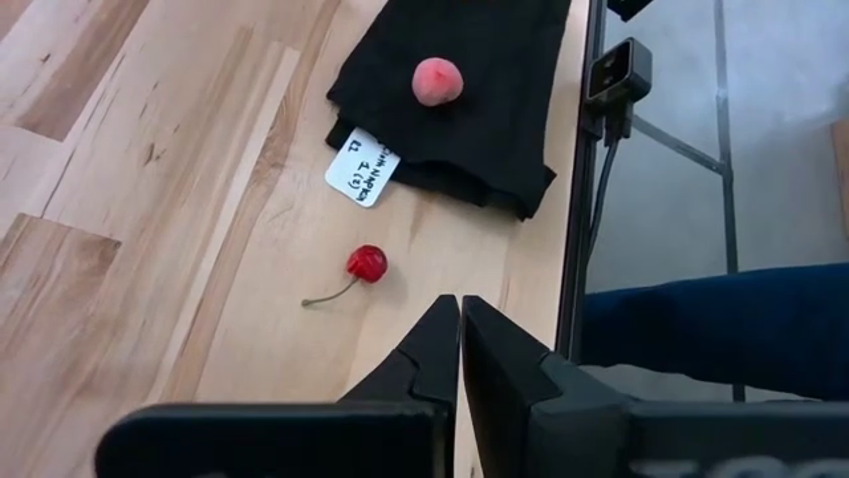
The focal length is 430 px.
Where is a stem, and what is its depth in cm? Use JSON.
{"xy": [308, 303], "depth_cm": 25.0}
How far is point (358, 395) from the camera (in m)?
0.06
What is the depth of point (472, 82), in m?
0.33
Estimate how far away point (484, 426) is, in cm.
8.2
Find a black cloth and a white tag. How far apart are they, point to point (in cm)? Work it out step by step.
Black cloth: at (467, 144), depth ≈ 29.3 cm
White tag: at (364, 165), depth ≈ 28.1 cm
Difference across the image ≈ 7.1 cm
Depth difference = 29.3 - 28.1 = 1.2 cm
Total distance = √(difference across the image² + depth difference²) = √(7.1² + 1.2²) = 7.2 cm
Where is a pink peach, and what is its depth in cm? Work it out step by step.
Location: (438, 79)
Edges: (412, 88), (459, 73)
Size in the image = √((459 - 412)² + (88 - 73)²) = 49 px
Physical size ≈ 3.3 cm
Depth = focal length × physical size / size in the image = 430 × 3.3 / 49 = 29.0 cm
